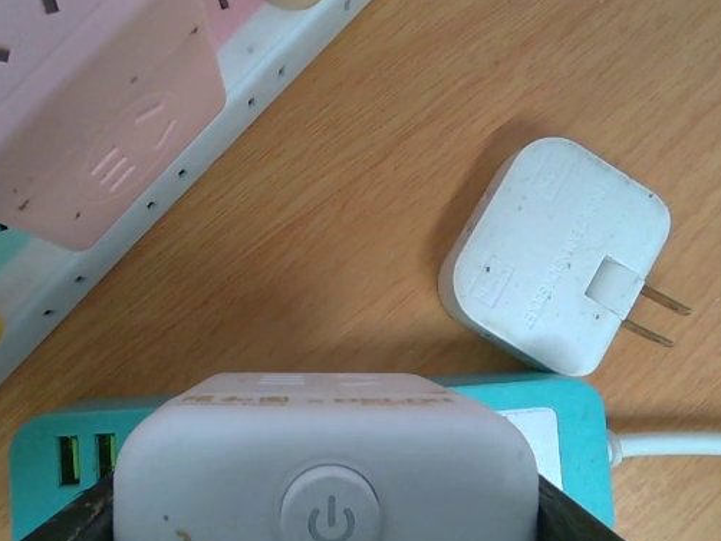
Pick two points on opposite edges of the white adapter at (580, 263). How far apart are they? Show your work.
True span ≈ 6.5 cm
Edges: (524, 358), (631, 180)
Span in the image = √((631 - 524)² + (358 - 180)²) = 208 px
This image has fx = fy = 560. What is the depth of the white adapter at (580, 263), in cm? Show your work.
Distance from the camera = focal length × true span / span in the image = 560 × 6.5 / 208 = 17.5 cm
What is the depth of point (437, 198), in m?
0.184
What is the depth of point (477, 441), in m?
0.073
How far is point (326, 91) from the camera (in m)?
0.183
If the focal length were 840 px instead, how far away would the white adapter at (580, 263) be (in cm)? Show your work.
Distance from the camera = focal length × true span / span in the image = 840 × 6.5 / 208 = 26.2 cm
